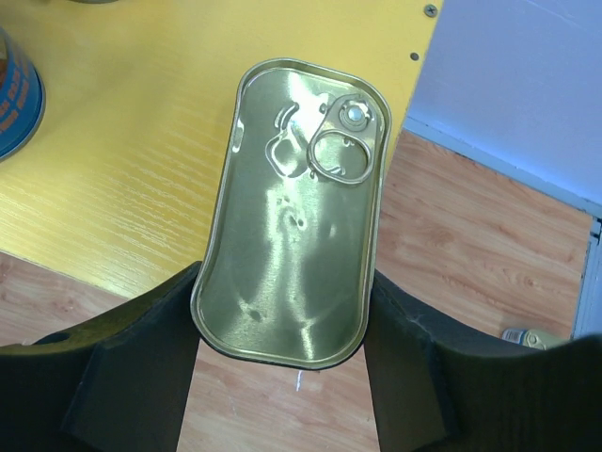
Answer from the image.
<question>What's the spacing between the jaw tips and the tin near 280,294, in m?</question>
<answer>0.026 meters</answer>
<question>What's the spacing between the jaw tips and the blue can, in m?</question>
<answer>0.127 meters</answer>
